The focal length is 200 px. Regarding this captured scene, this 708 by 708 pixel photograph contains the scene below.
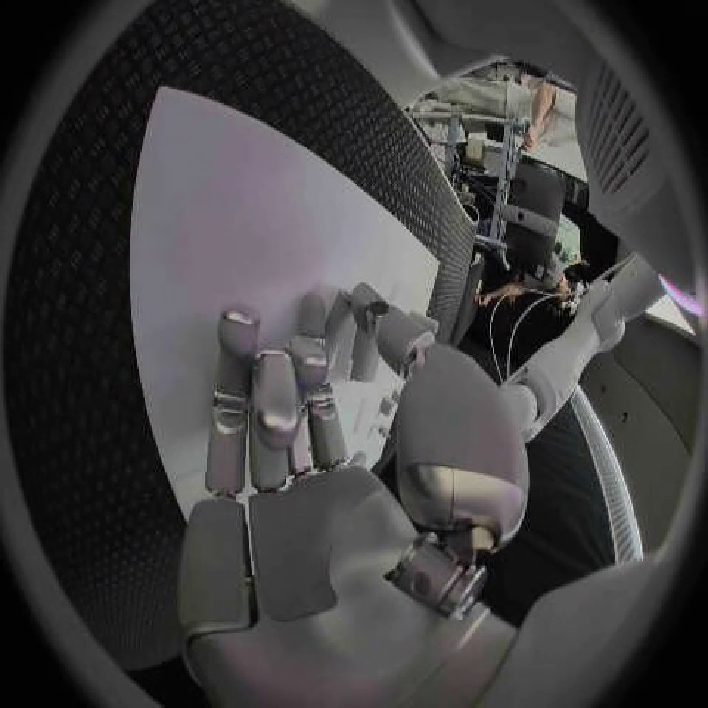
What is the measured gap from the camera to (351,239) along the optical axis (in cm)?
14.6

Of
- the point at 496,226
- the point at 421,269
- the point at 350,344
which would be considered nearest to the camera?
the point at 350,344

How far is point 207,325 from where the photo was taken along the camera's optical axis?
0.288 ft

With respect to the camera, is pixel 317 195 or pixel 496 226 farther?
pixel 496 226

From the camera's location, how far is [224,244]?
0.269 ft

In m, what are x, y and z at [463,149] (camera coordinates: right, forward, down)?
(0.787, 0.936, -1.105)

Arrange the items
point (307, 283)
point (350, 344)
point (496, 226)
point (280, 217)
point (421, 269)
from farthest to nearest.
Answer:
point (496, 226), point (421, 269), point (350, 344), point (307, 283), point (280, 217)

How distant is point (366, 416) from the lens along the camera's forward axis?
11.24 inches

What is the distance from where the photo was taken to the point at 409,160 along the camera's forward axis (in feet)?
0.552

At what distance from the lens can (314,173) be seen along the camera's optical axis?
0.339 feet

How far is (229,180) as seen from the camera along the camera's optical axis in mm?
71

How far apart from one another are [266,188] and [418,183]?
191 millimetres

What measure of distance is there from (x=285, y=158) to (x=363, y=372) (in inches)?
5.48

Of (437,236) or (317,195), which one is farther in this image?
(437,236)

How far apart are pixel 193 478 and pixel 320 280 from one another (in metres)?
0.147

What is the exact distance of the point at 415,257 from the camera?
0.789ft

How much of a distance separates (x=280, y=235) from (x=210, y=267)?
4.3 centimetres

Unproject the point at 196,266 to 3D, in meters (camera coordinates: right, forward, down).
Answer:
(-0.073, 0.075, -0.033)

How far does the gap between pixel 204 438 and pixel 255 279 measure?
0.088 meters

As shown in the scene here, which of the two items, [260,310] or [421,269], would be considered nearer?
[260,310]

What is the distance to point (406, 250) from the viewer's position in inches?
8.48

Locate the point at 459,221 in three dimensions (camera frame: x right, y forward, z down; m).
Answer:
(0.252, 0.369, -0.236)

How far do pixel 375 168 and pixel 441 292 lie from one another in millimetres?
326
